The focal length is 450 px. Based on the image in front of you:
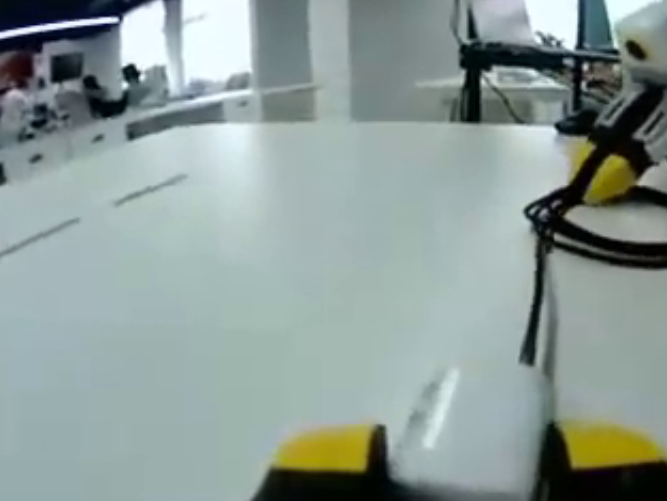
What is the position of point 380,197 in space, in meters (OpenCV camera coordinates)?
(0.042, -0.048, 0.407)

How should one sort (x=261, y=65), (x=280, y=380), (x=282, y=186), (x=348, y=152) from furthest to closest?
(x=261, y=65) > (x=348, y=152) > (x=282, y=186) > (x=280, y=380)

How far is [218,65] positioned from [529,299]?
5729 mm

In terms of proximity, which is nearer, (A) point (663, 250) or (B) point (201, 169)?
(A) point (663, 250)

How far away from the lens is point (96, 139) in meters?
2.38

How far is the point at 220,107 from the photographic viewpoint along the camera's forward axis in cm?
309.9

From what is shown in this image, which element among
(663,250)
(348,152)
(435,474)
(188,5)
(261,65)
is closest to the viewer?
(435,474)

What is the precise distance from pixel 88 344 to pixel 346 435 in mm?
186

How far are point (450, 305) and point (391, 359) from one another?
5.2 centimetres

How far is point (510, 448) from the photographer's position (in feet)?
0.28

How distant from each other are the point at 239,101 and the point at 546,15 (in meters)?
3.09

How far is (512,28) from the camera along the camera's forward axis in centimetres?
88.4

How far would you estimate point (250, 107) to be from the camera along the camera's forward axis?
330.4 centimetres

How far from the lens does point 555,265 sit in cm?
24.4

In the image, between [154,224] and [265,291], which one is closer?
[265,291]

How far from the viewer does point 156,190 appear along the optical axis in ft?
1.74

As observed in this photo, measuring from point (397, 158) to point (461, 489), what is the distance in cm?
49.9

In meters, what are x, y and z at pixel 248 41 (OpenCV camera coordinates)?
(-1.133, -2.394, 4.874)

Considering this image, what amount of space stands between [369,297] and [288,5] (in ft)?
15.13

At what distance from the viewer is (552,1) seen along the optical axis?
11.789ft

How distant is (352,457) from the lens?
96 millimetres

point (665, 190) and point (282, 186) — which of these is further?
point (282, 186)

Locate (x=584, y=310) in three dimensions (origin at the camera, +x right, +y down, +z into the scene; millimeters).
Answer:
(122, 32, 195)
